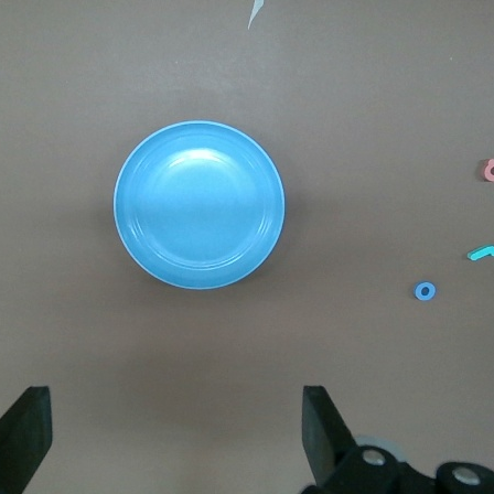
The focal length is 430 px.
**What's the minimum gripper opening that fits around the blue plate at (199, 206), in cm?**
19.8 cm

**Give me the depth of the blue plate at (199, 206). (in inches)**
20.3 in

